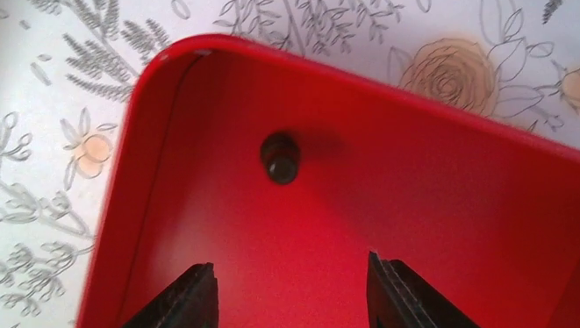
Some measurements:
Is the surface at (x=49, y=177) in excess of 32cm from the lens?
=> no
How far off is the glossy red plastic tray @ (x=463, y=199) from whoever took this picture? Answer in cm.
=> 15.7cm
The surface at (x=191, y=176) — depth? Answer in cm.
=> 14.7cm
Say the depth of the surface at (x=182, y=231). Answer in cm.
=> 15.2cm
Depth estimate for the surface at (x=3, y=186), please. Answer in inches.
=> 5.7in
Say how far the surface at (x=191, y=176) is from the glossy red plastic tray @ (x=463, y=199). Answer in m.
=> 0.111m
